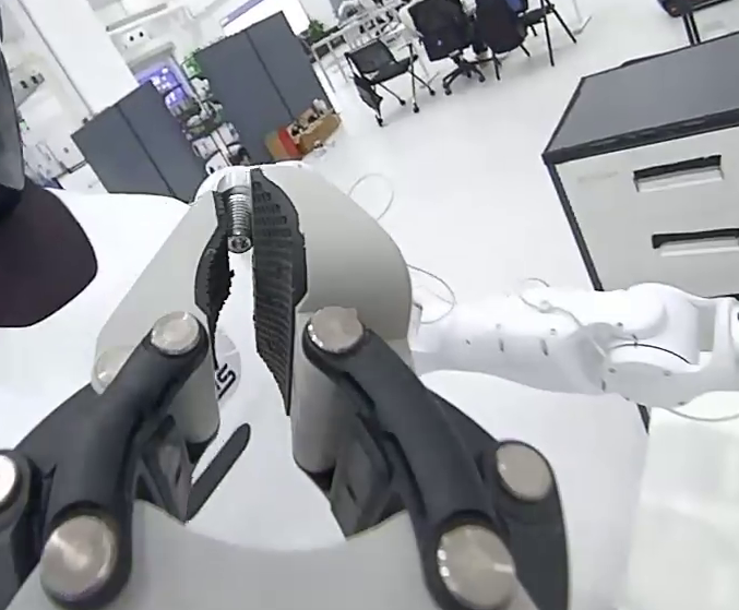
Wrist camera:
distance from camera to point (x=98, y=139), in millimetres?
Approx. 3457 millimetres
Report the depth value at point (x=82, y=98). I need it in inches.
Approx. 156.7 inches
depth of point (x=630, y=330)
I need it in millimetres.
Approx. 498 millimetres
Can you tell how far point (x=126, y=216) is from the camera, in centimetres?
Approx. 37.0 centimetres
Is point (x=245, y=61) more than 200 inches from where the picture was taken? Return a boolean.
False
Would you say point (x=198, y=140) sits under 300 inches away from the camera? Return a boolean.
True
